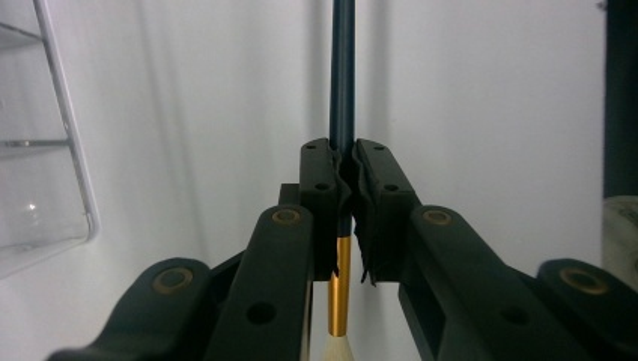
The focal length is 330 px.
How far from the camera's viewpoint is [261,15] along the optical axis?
0.129 meters

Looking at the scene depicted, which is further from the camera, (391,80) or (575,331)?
(391,80)

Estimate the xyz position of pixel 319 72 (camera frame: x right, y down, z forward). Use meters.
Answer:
(0.000, -0.043, 0.132)

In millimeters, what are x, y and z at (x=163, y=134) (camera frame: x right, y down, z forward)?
(-66, -19, 137)

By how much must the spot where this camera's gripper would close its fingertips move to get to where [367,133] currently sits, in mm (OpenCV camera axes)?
(15, -15, 27)

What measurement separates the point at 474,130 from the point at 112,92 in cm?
15.1

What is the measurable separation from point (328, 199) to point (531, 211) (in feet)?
0.375

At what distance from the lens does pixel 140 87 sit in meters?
0.135

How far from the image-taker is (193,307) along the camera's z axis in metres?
0.044

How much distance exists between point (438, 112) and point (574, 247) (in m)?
0.082

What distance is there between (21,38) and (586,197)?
0.239m

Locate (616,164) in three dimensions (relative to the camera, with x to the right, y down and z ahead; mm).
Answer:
(122, -7, 133)

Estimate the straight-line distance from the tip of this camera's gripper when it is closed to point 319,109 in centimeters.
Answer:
3.6

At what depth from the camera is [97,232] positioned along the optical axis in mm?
144

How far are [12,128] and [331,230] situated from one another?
6.03 inches

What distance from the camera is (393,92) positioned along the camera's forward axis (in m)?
0.132

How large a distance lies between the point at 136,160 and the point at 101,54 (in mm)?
45

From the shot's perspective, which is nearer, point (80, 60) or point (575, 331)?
point (575, 331)

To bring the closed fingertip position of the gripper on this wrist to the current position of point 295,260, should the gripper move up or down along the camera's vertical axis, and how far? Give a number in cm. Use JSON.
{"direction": "down", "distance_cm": 1.7}

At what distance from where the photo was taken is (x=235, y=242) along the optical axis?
14.3 centimetres

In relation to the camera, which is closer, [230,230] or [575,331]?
[575,331]

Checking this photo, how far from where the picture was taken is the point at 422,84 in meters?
0.131

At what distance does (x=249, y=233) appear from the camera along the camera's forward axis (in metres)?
0.142

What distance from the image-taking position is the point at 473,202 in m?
0.137

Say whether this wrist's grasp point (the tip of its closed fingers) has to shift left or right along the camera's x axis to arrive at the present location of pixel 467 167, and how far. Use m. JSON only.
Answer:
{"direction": "right", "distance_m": 0.057}
